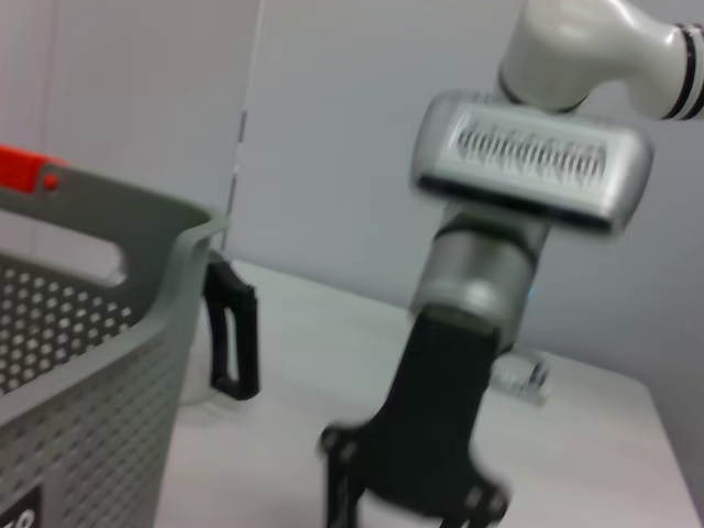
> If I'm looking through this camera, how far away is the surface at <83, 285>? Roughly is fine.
It's 40 cm away.
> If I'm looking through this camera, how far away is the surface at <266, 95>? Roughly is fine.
It's 90 cm away.
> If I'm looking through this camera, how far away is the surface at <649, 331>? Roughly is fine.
It's 86 cm away.
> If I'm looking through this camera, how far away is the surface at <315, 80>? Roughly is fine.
It's 88 cm away.
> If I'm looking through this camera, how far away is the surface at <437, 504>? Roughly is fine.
It's 34 cm away.
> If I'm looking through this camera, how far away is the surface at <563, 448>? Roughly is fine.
It's 63 cm away.
